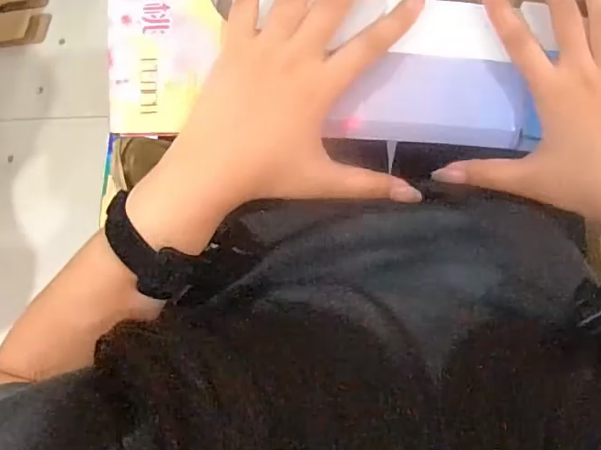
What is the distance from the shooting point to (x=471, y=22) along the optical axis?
0.335m

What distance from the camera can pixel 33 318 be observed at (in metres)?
0.326

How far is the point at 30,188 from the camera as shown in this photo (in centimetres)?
101.7

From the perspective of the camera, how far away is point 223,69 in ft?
1.026

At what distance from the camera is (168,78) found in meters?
0.337

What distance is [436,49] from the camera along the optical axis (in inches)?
13.10

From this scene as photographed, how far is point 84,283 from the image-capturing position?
1.039 ft

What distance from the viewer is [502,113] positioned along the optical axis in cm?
32.6
